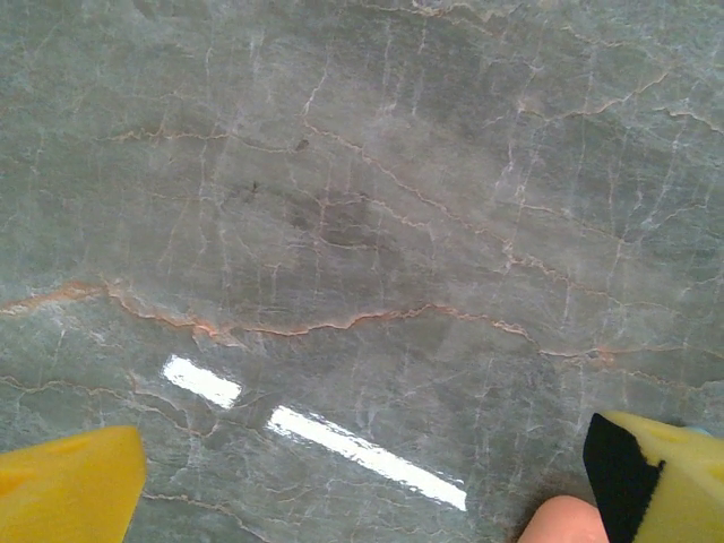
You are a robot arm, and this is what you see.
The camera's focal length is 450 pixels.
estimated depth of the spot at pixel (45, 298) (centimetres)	17
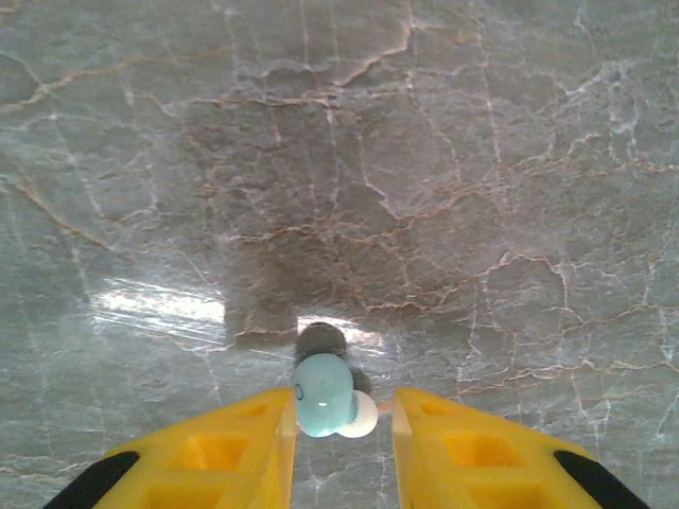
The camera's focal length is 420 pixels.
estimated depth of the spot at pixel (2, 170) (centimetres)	9
